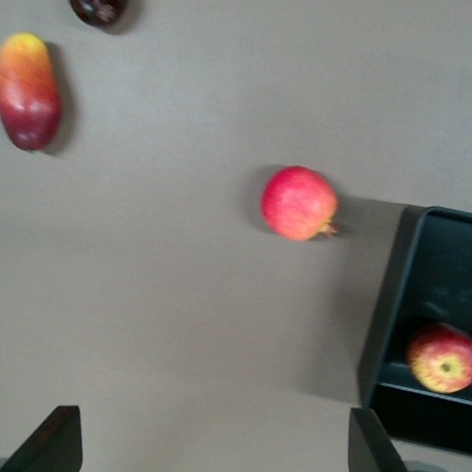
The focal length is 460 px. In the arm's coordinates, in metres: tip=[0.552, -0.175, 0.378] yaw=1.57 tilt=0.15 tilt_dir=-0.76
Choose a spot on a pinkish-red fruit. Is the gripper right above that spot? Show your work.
Pinkish-red fruit: pixel (298, 202)
Spot straight below the gripper: (267, 249)
Error right in the image ≈ 0.036 m
Error up in the image ≈ 0.060 m
Image right, in the arm's axes = (cos(yaw), sin(yaw)) = (cos(1.57), sin(1.57)) = (0.001, 1.000)
Image up, in the arm's axes = (-sin(yaw), cos(yaw)) = (-1.000, 0.001)
Move = error right · image right + error up · image up = 0.036 · (0.001, 1.000) + 0.060 · (-1.000, 0.001) = (-0.060, 0.036) m
Target = tip + move = (0.552, -0.175) + (-0.060, 0.036) = (0.492, -0.139) m
Distance to move = √((-0.060)² + 0.036²) = 0.070 m
Lined up (within 0.02 m)? 0.070 ≥ 0.02, so no
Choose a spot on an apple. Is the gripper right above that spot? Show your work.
Apple: pixel (444, 357)
Spot straight below the gripper: (267, 249)
Error right in the image ≈ 0.188 m
Error up in the image ≈ -0.105 m
Image right, in the arm's axes = (cos(yaw), sin(yaw)) = (cos(1.57), sin(1.57)) = (0.001, 1.000)
Image up, in the arm's axes = (-sin(yaw), cos(yaw)) = (-1.000, 0.001)
Move = error right · image right + error up · image up = 0.188 · (0.001, 1.000) + (-0.105) · (-1.000, 0.001) = (0.105, 0.188) m
Target = tip + move = (0.552, -0.175) + (0.105, 0.188) = (0.657, 0.013) m
Distance to move = √(0.105² + 0.188²) = 0.215 m
Lined up (within 0.02 m)? 0.215 ≥ 0.02, so no
